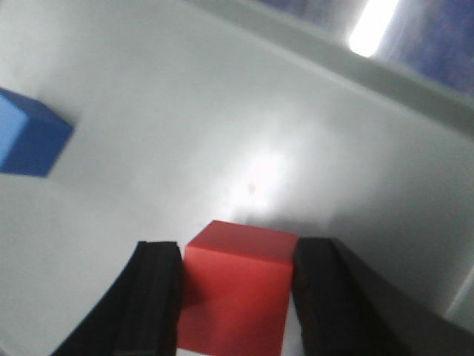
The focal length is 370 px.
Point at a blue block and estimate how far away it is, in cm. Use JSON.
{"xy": [35, 135], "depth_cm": 19.8}
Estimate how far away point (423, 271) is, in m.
0.172
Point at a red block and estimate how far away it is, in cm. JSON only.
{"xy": [238, 265], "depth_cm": 10.6}
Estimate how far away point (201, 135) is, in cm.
20.3
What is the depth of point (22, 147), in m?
0.196
